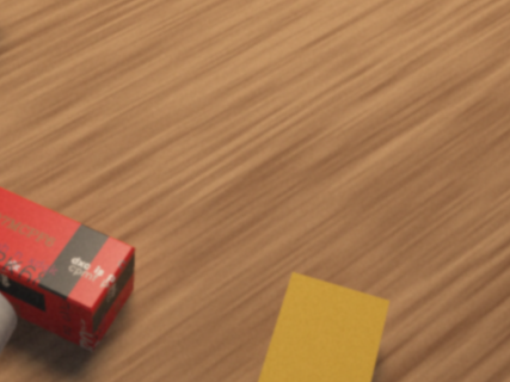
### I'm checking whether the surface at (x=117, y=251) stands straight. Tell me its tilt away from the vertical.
90 deg

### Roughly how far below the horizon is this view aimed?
50 deg

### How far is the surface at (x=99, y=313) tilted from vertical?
1 deg

